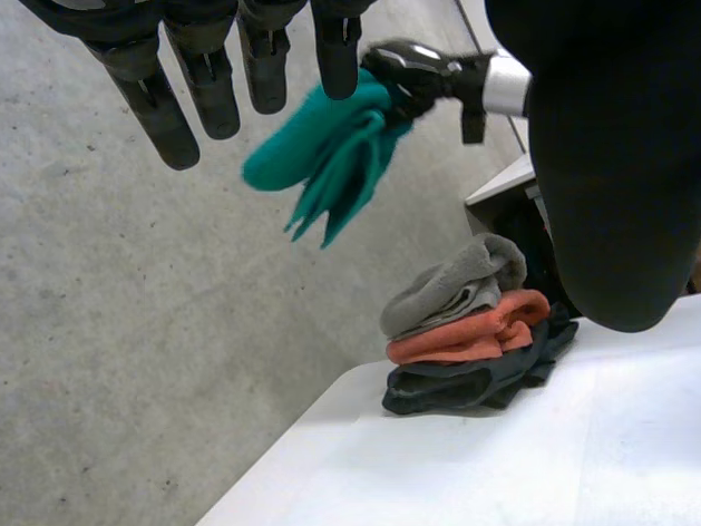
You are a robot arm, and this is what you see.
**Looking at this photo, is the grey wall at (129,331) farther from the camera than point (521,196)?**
no

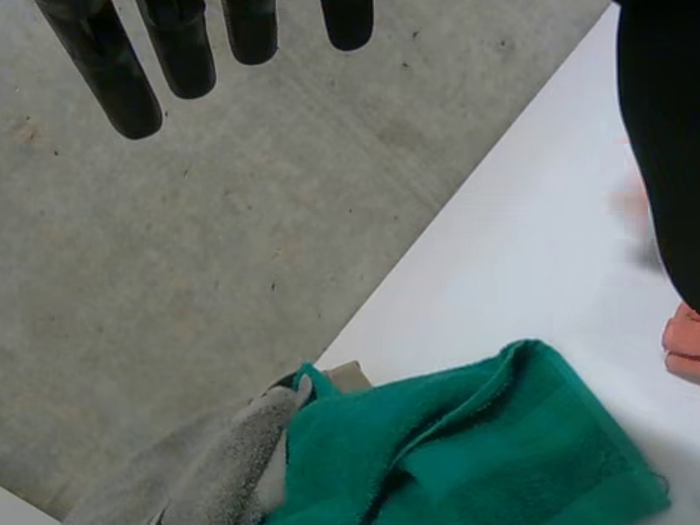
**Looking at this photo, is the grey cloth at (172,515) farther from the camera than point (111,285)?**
no

